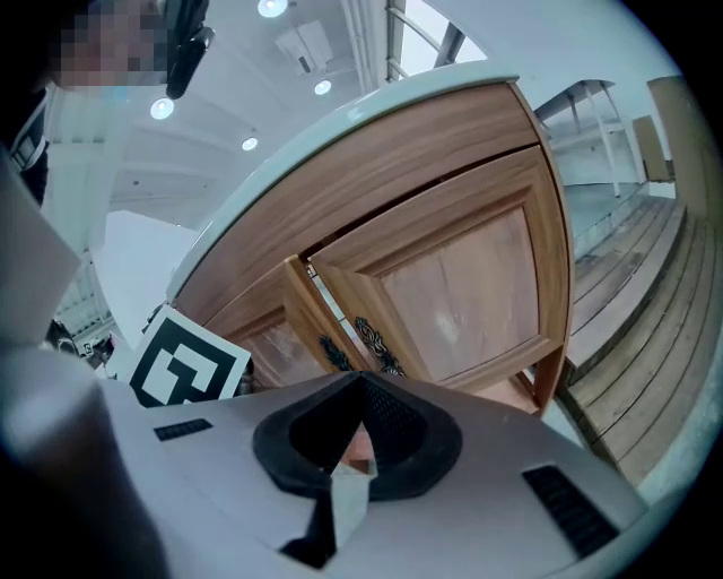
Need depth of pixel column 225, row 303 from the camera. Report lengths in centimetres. It's roughly 19.8 centimetres from the lens.
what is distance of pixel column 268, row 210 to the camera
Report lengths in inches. The depth is 5.8 inches.
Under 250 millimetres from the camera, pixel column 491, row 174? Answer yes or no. Yes.
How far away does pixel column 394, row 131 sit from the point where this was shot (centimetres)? Close to 11.2 centimetres.
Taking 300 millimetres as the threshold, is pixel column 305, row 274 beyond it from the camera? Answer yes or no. No.
